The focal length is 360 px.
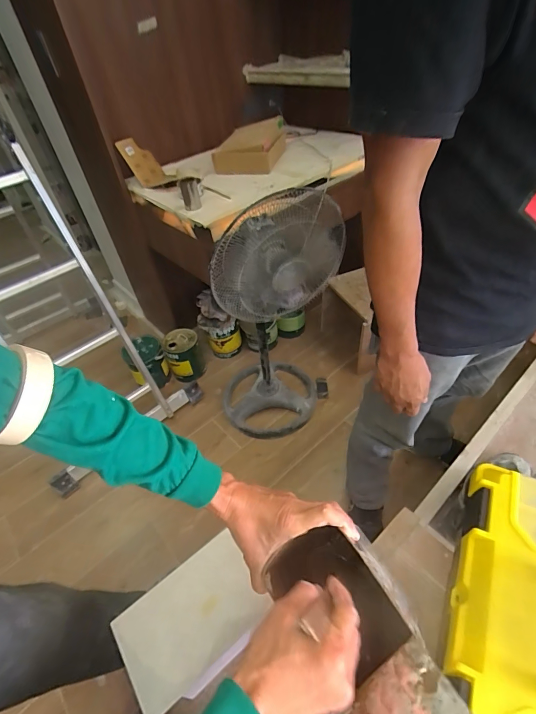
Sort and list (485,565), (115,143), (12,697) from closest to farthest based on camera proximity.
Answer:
(485,565)
(12,697)
(115,143)

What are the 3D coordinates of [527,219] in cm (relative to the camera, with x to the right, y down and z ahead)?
(34.7, -18.4, 48.1)

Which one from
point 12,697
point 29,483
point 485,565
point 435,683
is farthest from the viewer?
point 29,483

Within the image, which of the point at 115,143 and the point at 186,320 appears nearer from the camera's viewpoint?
the point at 115,143

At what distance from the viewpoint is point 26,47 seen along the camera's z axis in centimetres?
132.1

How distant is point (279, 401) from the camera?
4.870 ft

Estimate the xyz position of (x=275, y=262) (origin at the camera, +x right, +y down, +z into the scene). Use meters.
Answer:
(0.021, -0.279, 1.056)

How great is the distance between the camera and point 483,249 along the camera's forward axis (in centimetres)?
52.0

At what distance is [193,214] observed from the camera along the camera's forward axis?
1122 millimetres

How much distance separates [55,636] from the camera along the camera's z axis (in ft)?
2.14

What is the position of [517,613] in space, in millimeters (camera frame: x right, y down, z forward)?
(281, 289, 405)

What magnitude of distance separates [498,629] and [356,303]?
4.106ft

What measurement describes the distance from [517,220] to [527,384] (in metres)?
0.72

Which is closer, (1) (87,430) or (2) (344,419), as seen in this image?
(1) (87,430)

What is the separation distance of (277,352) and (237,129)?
1014mm

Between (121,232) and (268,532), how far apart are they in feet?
5.39

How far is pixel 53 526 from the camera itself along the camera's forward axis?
1298mm

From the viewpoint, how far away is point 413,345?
0.60 m

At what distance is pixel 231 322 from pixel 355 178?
78.9 cm

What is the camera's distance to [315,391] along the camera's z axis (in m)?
1.59

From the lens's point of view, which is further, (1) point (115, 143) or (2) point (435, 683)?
(1) point (115, 143)

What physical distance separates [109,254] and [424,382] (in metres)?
2.14

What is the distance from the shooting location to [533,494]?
1.650 ft
